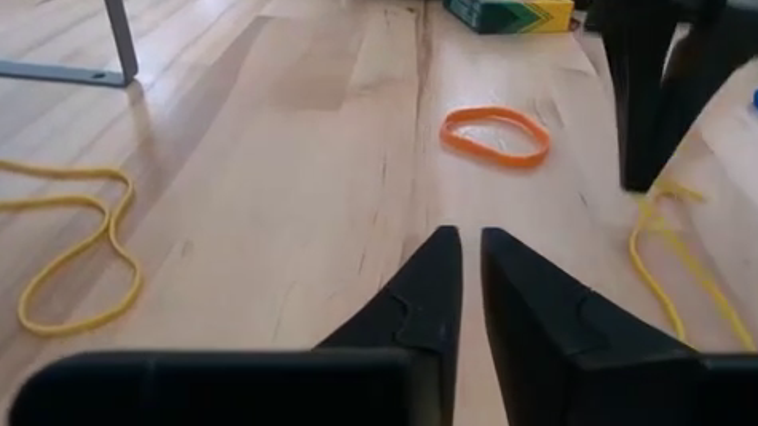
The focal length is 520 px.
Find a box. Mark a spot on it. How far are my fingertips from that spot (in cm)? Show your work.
Where the fingertips would meet: pixel (473, 254), depth ≈ 11.0 cm
Box: pixel (497, 8), depth ≈ 44.3 cm
Ahead = object depth − fingertip depth = 44.3 − 11.0 = 33.3 cm
Right of the fingertips ≈ 5.1 cm
Down from the fingertips ≈ -15.3 cm
Straight-line distance = √(ahead² + right² + down²) = √(33.3² + 5.1² + (-15.3)²) = 37.0 cm
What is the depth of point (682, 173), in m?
0.292
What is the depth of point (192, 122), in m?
0.283
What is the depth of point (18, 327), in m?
0.168
